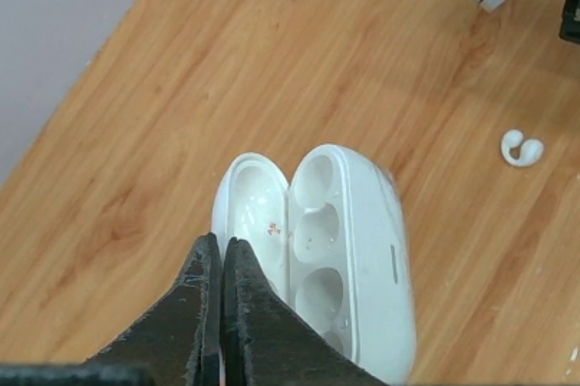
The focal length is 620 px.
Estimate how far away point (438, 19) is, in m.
0.497
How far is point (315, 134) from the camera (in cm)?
49.8
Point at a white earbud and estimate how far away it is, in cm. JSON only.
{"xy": [516, 139], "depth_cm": 42.5}
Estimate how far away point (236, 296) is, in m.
0.105
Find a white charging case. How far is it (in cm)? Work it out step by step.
Position in the image: (322, 223)
Endpoints: (240, 156), (412, 306)
Apparent size = √((412 - 240)² + (306 - 156)²) = 228 px
Physical size ≈ 5.6 cm
Depth = focal length · physical size / apparent size = 620 · 5.6 / 228 = 15.2 cm
